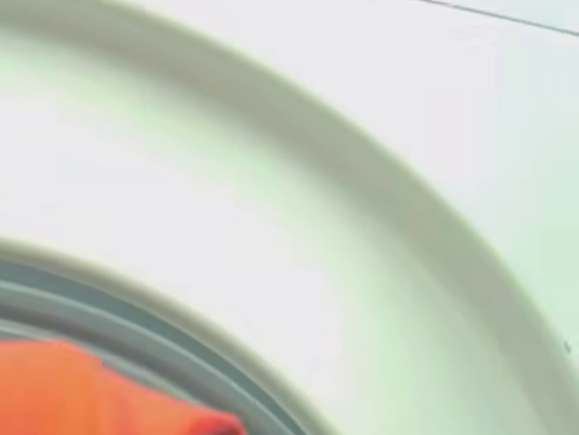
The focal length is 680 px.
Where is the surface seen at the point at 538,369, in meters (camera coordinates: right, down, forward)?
(0.068, 0.044, 0.218)

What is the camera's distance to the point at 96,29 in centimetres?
16.2

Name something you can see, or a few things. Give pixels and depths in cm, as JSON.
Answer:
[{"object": "washing machine", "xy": [554, 241], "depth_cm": 21.6}]

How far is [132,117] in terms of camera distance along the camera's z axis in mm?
168

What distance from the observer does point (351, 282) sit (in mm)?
196

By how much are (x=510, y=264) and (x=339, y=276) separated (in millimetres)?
46

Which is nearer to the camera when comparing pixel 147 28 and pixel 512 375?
pixel 147 28

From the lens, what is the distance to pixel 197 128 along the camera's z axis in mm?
177

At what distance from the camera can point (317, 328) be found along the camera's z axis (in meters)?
0.19

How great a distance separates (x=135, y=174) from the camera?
166 mm

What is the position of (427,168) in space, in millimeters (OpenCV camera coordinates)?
(34, -12, 199)

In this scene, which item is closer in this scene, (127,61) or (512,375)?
(127,61)

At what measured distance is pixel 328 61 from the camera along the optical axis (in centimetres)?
18.7

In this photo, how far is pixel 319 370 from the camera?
0.19 meters

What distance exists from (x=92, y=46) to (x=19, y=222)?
0.05 metres

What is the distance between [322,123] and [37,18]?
7.6 centimetres

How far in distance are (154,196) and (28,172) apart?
3.2cm
